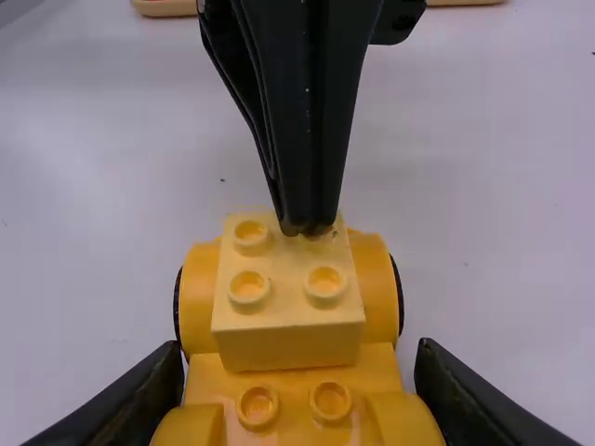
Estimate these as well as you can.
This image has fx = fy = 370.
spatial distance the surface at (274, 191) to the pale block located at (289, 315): 2.7 cm
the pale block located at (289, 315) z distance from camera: 7.3 cm
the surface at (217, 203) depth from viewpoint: 16.1 cm
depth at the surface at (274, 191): 8.2 cm
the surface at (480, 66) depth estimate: 25.3 cm
